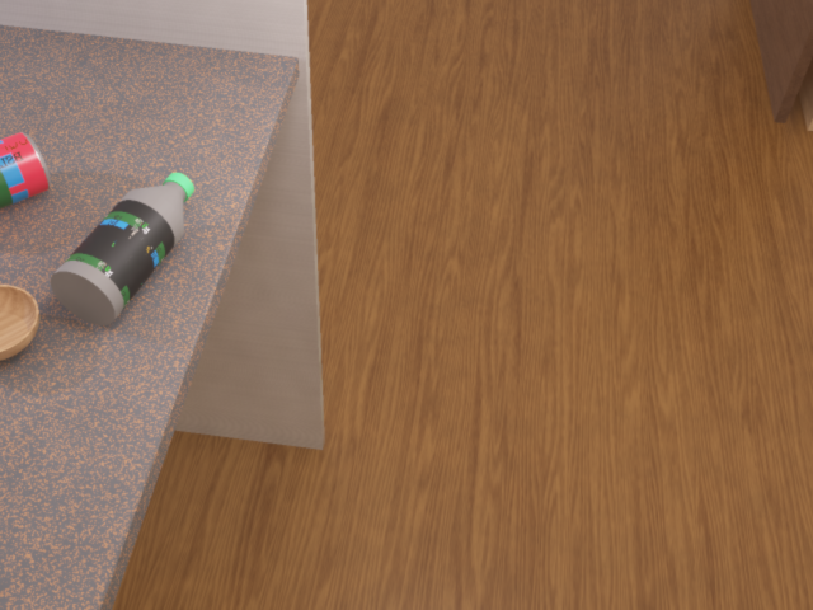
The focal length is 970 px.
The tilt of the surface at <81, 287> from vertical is 0°.
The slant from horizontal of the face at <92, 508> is 0°.
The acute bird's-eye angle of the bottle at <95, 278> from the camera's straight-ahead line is 19°.
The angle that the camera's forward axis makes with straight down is 42°.
